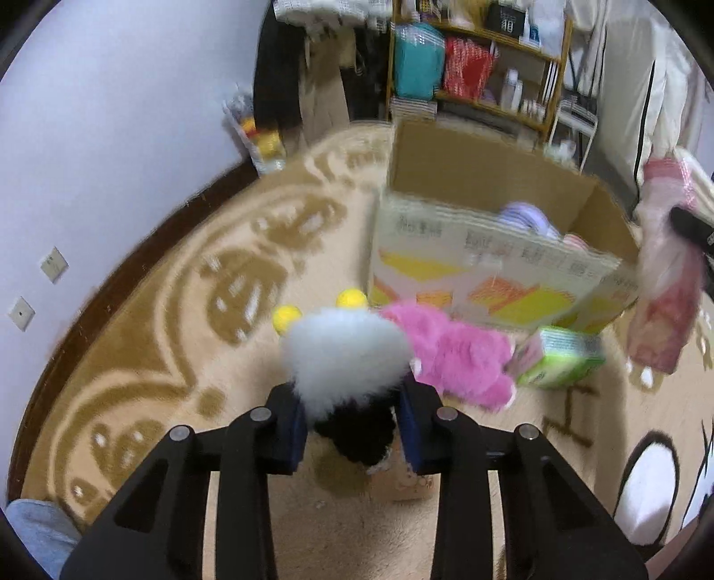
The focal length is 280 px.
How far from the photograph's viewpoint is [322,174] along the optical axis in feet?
1.23

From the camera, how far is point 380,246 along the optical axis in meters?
0.17

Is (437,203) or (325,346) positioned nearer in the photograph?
(325,346)

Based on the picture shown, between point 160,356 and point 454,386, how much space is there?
0.781 feet

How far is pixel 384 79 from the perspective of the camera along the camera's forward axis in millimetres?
918

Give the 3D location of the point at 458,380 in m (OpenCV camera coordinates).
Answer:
(0.065, 0.056, 0.157)

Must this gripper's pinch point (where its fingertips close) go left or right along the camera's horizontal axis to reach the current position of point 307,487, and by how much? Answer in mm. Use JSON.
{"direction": "left", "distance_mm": 28}

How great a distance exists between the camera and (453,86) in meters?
0.81

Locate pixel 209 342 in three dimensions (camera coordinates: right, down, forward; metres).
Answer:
(-0.122, 0.044, 0.210)

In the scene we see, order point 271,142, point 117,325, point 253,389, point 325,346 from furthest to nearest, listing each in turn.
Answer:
point 271,142
point 117,325
point 253,389
point 325,346

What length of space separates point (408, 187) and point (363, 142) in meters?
0.25

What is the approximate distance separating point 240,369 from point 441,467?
0.548 feet

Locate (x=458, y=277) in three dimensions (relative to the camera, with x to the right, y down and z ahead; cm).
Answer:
(7.1, -0.9, 17.5)

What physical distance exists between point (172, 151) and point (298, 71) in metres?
0.55

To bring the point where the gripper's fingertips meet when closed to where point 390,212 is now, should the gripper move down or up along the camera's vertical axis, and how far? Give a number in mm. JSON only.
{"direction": "up", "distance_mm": 77}

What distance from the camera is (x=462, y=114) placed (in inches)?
36.40

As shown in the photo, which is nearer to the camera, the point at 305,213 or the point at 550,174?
the point at 550,174

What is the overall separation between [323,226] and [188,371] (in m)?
0.20

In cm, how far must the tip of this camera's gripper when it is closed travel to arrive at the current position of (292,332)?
4.2

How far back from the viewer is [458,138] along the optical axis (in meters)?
0.22

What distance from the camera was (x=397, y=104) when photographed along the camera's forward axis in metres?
0.92

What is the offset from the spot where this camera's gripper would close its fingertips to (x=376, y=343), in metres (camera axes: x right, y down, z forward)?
(0.009, -0.016, -0.033)

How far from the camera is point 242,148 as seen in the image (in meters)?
1.08

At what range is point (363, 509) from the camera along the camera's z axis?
0.431 ft

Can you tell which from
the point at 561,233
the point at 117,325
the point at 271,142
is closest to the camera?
the point at 117,325

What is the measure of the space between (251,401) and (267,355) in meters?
0.04

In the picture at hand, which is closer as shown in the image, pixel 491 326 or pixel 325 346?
pixel 325 346
